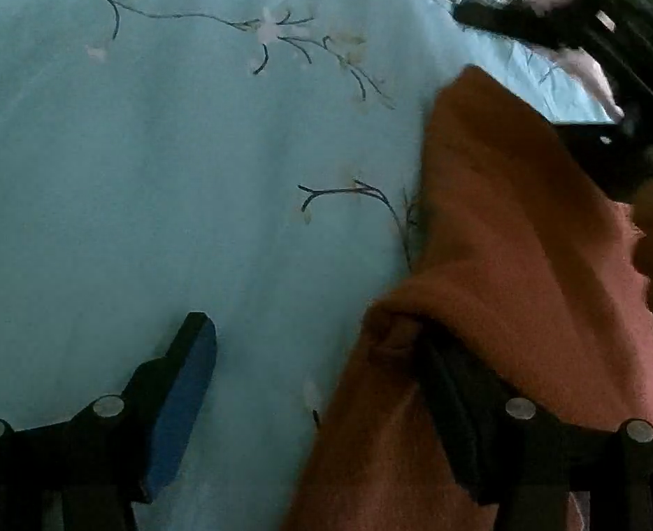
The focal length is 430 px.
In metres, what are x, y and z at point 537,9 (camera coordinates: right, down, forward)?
(0.100, -0.115, 0.157)

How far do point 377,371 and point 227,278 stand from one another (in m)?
0.053

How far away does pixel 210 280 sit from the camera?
12.8cm

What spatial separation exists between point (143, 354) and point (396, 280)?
3.65 inches

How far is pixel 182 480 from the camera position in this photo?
0.092 metres

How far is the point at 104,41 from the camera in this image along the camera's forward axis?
0.542 ft

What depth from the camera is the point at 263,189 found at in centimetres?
15.7

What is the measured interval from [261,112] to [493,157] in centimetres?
11.5

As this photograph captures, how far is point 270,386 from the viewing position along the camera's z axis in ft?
0.385

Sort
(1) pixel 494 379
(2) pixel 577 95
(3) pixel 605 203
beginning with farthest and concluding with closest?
1. (2) pixel 577 95
2. (3) pixel 605 203
3. (1) pixel 494 379

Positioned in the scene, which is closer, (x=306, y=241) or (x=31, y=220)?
(x=31, y=220)

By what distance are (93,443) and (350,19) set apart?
0.923 ft

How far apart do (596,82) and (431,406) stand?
42.2 cm

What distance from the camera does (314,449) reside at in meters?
0.112

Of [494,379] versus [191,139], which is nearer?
[494,379]

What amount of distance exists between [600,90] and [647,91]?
10.74 inches

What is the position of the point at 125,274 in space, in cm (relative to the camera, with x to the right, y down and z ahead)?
(-5.8, 0.4, 11.5)

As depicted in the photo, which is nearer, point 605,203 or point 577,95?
point 605,203

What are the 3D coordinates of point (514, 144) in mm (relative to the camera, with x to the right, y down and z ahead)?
(97, -60, 200)

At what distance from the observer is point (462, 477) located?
0.245 ft

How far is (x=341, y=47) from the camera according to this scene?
0.768 feet

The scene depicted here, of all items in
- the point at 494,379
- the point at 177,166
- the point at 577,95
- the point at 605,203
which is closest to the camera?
the point at 494,379

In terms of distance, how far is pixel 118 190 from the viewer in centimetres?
12.9
